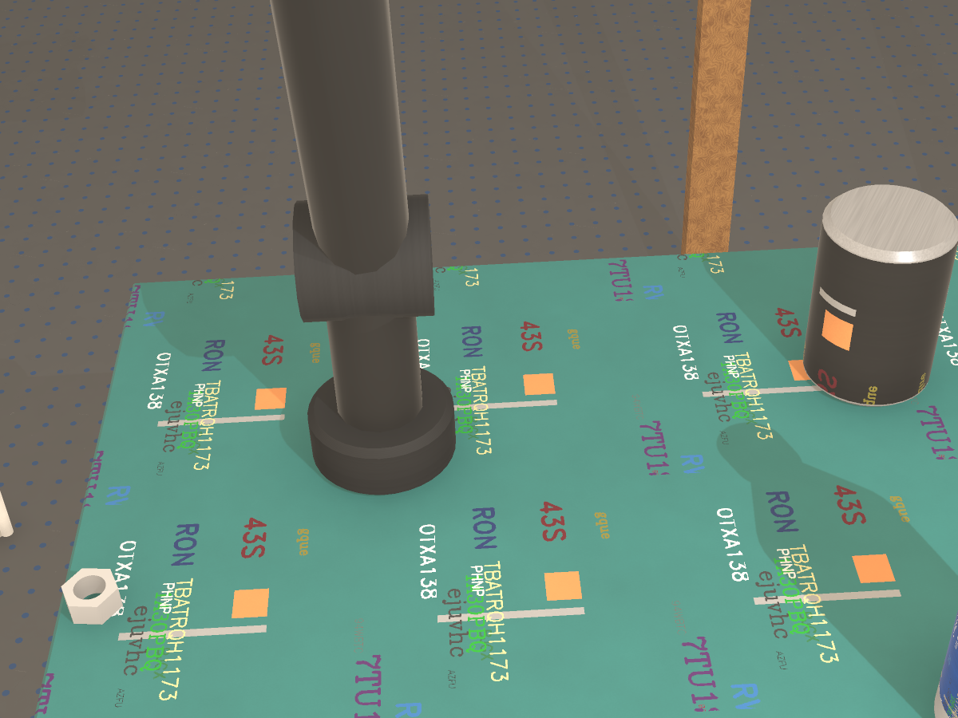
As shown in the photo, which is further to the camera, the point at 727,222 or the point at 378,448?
the point at 727,222

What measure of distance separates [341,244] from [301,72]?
11.8 cm

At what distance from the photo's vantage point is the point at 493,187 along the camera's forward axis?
2490mm

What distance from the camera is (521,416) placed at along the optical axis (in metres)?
0.859

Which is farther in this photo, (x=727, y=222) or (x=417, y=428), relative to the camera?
(x=727, y=222)

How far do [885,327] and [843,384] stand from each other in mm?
49

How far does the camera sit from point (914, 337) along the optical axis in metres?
0.821

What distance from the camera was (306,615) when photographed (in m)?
0.748

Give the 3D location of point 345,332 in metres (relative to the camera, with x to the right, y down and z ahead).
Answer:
(-0.069, -0.014, 0.762)

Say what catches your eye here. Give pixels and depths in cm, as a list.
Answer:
- nut (87,587): 76.0 cm

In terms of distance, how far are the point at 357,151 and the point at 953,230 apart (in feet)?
1.140

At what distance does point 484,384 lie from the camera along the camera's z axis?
883 mm

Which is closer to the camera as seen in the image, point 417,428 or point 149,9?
point 417,428

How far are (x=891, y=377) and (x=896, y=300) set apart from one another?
0.056 meters

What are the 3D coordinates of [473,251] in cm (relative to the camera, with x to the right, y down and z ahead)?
(-1.0, -17.1, 234.6)

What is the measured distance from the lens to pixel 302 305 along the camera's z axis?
736 millimetres

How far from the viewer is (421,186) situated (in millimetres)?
2499

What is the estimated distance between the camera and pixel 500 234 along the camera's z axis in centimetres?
238.0
